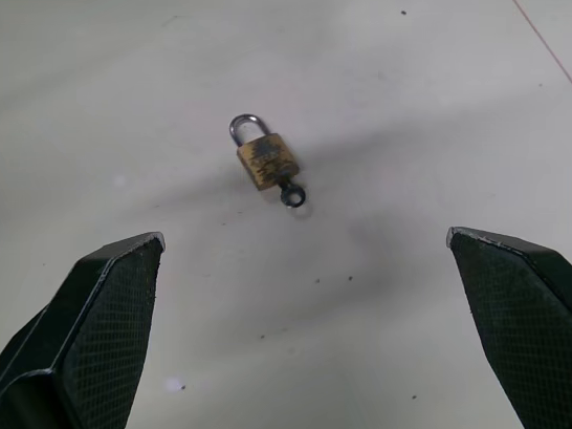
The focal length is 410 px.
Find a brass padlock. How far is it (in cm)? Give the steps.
Location: (267, 158)
Endpoints: (248, 173), (288, 149)
Size in the image = sqrt((288 - 248)^2 + (173 - 149)^2) = 47 px
Actual size ≈ 2.3 cm
Depth = focal length * actual size / size in the image = 410 * 2.3 / 47 = 20.1 cm
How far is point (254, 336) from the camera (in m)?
0.164
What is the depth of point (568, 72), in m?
0.250
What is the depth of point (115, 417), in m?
0.071
